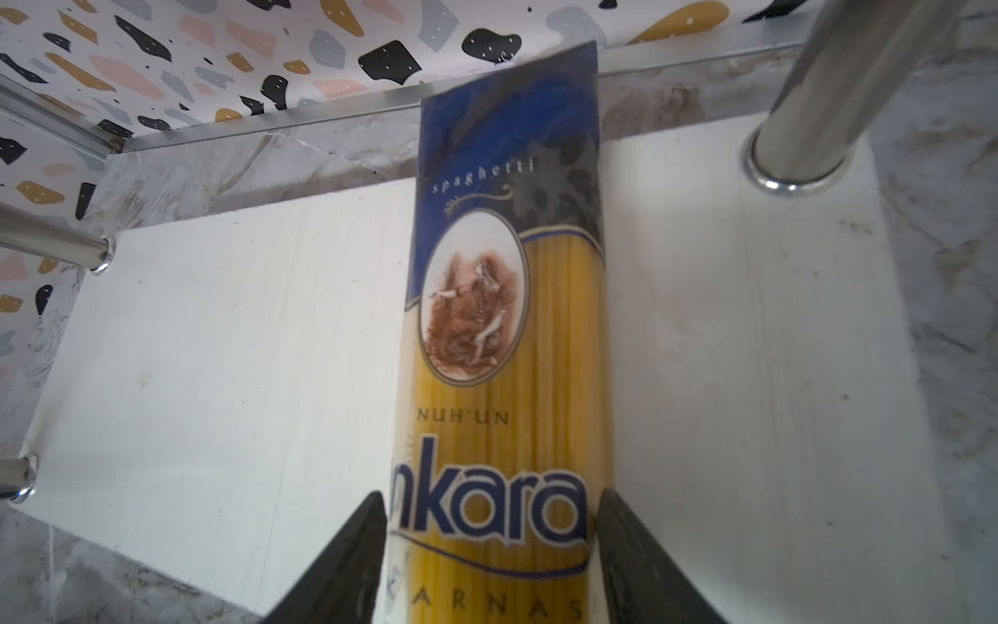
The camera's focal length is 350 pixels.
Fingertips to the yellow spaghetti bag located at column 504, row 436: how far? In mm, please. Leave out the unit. 20
